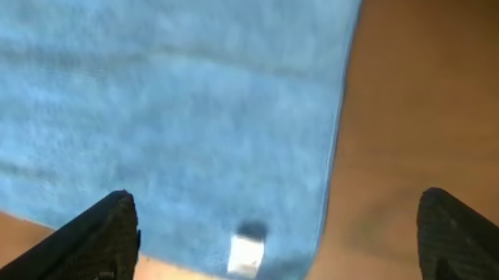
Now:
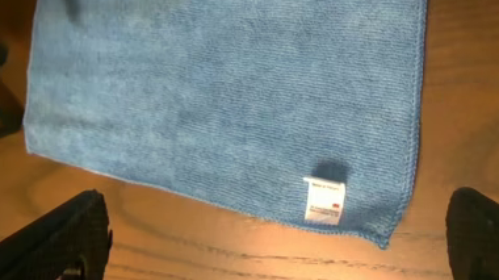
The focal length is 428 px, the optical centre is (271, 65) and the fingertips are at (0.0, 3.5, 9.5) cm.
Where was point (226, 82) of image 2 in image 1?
[166, 145]
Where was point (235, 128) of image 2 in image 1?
[171, 188]
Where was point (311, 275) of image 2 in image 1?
out of view
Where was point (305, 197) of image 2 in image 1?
[228, 254]
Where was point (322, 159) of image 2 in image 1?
[246, 221]
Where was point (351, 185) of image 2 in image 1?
[269, 245]
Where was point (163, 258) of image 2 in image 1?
out of view
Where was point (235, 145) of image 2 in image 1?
[170, 203]
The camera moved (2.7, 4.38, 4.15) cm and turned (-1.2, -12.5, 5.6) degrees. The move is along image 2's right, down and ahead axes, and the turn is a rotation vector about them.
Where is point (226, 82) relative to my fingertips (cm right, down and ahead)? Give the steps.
Match in image 1: (166, 145)
Lens distortion: small
Without the rotation = (166, 145) rotated by (1.2, 12.5, -5.6) degrees = (269, 139)
Parallax in y = 139 - 82 = 57 px
Pixels from centre = 139 - 65 = 74 px
Depth = (focal length * move down - pixels from centre * move ahead) / parallax = (428 * 4.38 - 74 * 4.15) / 57 = (1874.64 - 307.1) / 57 = 1567.54 / 57 = 27.5 cm
Right of the camera = (x - centre x) * depth / focal length = (226 - 271) * 27.5 / 428 = -2.9 cm
Down from the camera = (y - centre y) * depth / focal length = (82 - 65) * 27.5 / 428 = 1.1 cm
From the fingertips = (right, down, depth) - fingertips = (-2.9, 1.1, 27.5) - (0.0, 3.5, 9.5) = (-2.9, -2.4, 18.0) cm
Is that point where the fingertips would close? no
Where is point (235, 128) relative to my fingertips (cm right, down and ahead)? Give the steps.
Match in image 1: (171, 188)
Lens distortion: small
Without the rotation = (171, 188) rotated by (1.2, 12.5, -5.6) degrees = (278, 180)
Parallax in y = 180 - 128 = 52 px
Pixels from centre = 180 - 65 = 115 px
Depth = (focal length * move down - pixels from centre * move ahead) / parallax = (428 * 4.38 - 115 * 4.15) / 52 = (1874.64 - 477.25) / 52 = 1397.39 / 52 = 26.9 cm
Right of the camera = (x - centre x) * depth / focal length = (235 - 271) * 26.9 / 428 = -2.3 cm
Down from the camera = (y - centre y) * depth / focal length = (128 - 65) * 26.9 / 428 = 4.0 cm
From the fingertips = (right, down, depth) - fingertips = (-2.3, 4.0, 26.9) - (0.0, 3.5, 9.5) = (-2.3, 0.5, 17.4) cm
Is that point where the fingertips would close? no
